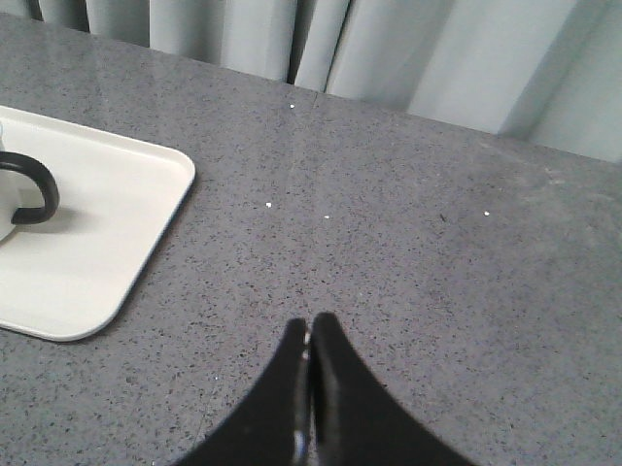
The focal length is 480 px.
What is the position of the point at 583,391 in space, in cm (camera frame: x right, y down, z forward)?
(21.6, 13.3, 37.8)

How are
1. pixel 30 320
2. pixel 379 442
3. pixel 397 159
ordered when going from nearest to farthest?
pixel 379 442, pixel 30 320, pixel 397 159

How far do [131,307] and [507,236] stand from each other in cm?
36.6

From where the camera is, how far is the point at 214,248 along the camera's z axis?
0.418m

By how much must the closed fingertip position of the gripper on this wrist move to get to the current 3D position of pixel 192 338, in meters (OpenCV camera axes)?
(-0.088, 0.054, 0.237)

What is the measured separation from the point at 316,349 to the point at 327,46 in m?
0.558

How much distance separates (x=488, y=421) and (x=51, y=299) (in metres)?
0.329

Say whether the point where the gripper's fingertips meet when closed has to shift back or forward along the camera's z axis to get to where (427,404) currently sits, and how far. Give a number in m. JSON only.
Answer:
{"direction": "forward", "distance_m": 0.232}

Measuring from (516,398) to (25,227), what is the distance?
41.1 cm

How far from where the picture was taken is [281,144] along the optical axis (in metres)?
0.540

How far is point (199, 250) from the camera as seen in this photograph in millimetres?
412

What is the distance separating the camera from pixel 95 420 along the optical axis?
0.304 m

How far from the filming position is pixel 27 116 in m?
0.479

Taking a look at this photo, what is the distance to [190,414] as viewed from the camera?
31.6 centimetres

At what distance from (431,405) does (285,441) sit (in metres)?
0.315

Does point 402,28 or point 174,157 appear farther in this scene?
point 402,28

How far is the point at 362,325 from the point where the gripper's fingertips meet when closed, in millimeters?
279

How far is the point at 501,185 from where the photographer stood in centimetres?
55.5

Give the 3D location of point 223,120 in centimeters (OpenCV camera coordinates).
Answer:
(-9.8, -11.6, 55.1)

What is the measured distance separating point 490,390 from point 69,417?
29.4cm

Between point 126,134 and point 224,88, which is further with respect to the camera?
point 224,88

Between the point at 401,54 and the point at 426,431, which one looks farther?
the point at 401,54

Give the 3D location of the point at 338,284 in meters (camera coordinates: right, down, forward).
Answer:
(0.026, 0.054, 0.413)

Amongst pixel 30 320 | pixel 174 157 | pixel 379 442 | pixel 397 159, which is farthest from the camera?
pixel 397 159

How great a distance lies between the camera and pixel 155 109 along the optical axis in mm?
545

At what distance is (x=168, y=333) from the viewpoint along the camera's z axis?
0.353 metres

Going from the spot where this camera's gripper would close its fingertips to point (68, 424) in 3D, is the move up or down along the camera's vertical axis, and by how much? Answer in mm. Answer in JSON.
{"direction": "down", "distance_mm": 94}
